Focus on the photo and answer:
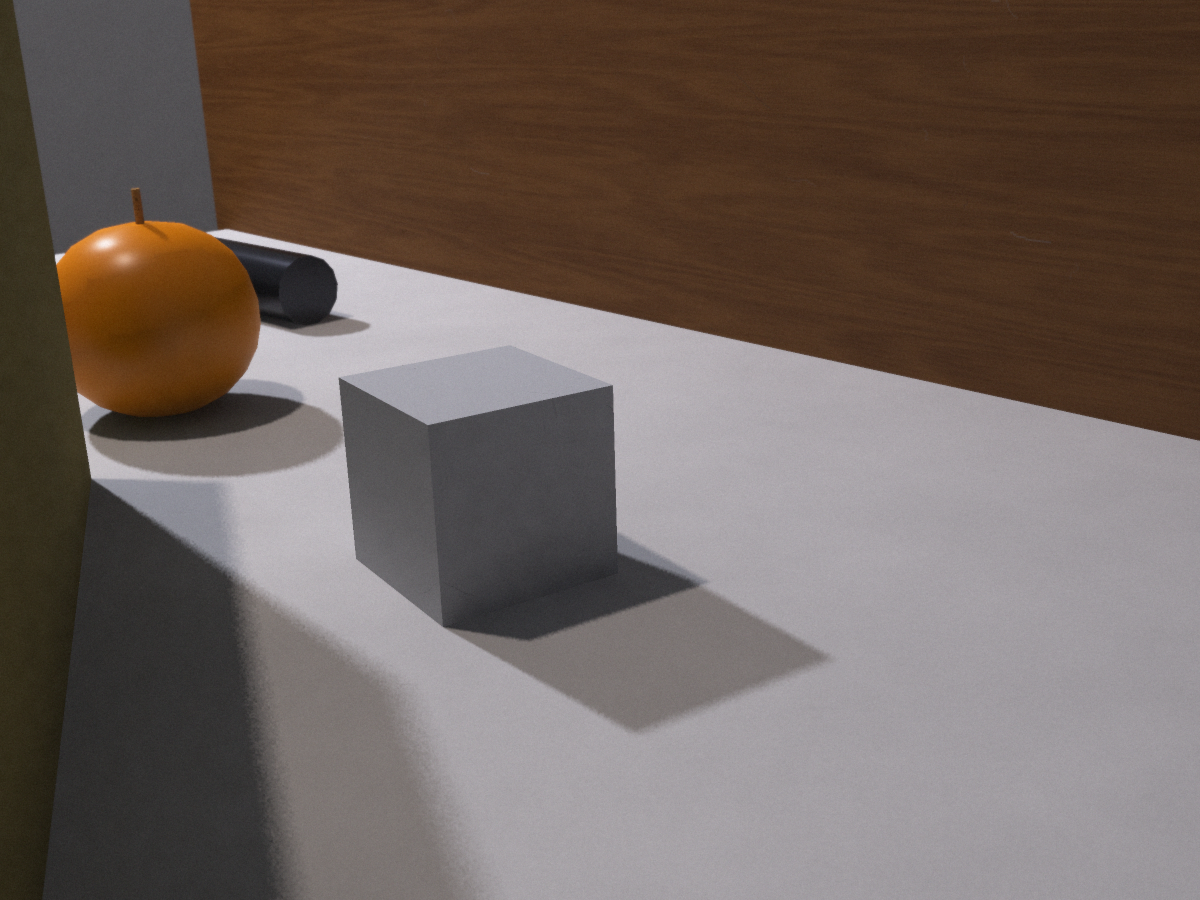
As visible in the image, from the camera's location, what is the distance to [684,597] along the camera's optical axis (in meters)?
0.271

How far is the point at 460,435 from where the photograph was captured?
0.252 metres

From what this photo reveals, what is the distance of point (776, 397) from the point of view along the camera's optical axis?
40.2 cm

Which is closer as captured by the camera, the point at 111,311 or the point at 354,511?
the point at 354,511

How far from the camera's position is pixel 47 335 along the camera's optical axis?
28.9 centimetres

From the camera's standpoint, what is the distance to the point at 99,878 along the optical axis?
189 mm

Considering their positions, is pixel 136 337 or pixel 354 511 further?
pixel 136 337

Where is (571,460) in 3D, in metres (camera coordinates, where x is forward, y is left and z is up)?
(0.268, 0.006, -0.002)

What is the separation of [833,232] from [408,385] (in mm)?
199

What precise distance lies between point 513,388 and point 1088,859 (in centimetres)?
13.9

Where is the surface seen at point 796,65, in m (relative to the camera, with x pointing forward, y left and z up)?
(0.421, -0.063, 0.122)

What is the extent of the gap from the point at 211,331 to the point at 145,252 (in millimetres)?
28

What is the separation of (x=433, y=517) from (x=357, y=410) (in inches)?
1.40

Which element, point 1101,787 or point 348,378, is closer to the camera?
point 1101,787

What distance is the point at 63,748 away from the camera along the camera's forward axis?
22.3 centimetres

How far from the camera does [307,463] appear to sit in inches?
14.03

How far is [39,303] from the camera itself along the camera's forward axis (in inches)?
11.09
